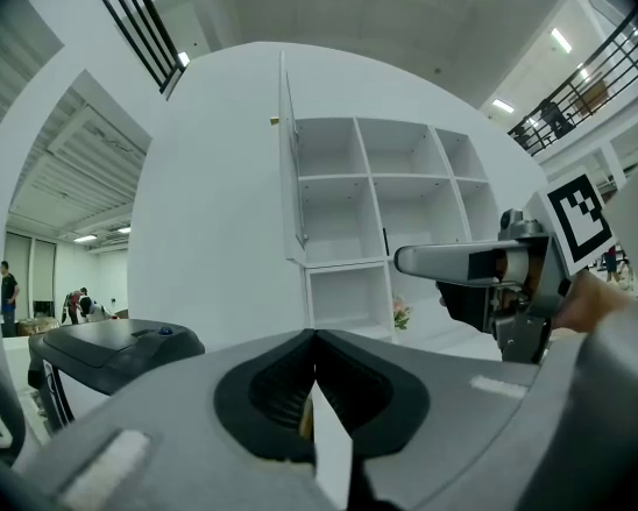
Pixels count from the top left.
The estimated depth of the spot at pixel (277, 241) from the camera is 82.0 cm.
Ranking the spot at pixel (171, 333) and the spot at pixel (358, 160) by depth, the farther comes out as the spot at pixel (358, 160).
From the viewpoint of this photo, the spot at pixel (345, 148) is 83.5 cm away.
